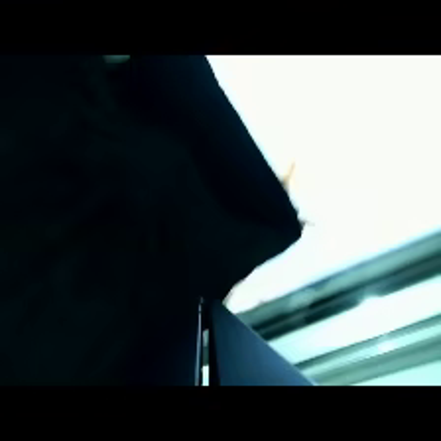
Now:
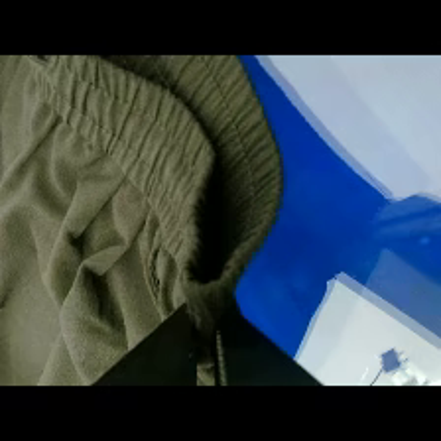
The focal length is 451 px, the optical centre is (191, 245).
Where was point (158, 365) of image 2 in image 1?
on the gripper
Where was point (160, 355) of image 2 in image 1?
on the gripper
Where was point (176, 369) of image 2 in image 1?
on the gripper
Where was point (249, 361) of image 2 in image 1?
on the gripper
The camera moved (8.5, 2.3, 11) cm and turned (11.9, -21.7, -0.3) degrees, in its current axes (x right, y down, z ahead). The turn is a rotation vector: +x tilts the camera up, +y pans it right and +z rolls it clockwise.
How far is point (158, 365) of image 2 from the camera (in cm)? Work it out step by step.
In image 1: it moves with the camera, so can't triangulate
Depth ≈ 11.1 cm
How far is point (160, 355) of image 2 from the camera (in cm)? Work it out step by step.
In image 1: it moves with the camera, so can't triangulate
Depth ≈ 11.6 cm
